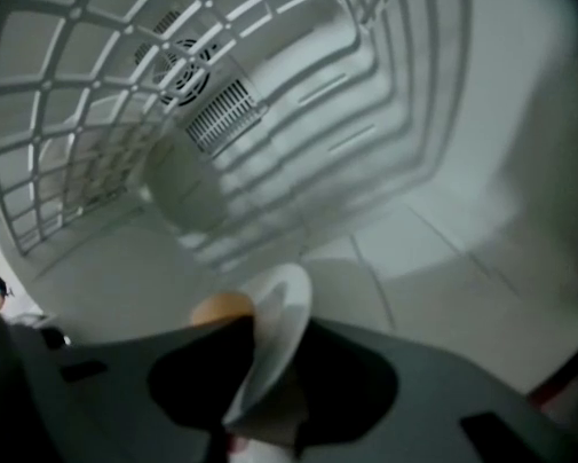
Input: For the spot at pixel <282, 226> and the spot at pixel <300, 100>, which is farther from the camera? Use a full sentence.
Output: Of the two, the spot at pixel <282, 226> and the spot at pixel <300, 100>, the farther is the spot at pixel <282, 226>.
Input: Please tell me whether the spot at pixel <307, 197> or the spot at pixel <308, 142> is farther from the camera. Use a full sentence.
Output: When the spot at pixel <307, 197> and the spot at pixel <308, 142> are compared by camera distance, the farther is the spot at pixel <307, 197>.
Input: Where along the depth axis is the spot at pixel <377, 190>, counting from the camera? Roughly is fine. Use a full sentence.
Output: By my estimate, the spot at pixel <377, 190> is 184 mm from the camera.
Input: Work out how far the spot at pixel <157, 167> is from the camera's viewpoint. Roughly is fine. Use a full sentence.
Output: The z-distance from the camera to the spot at pixel <157, 167> is 190 mm.
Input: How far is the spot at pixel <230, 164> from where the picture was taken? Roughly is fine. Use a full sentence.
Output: The depth of the spot at pixel <230, 164> is 187 mm.
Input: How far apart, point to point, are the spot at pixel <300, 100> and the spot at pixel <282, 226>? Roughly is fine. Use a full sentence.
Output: distance from the spot at pixel <300, 100> to the spot at pixel <282, 226> is roughly 145 mm
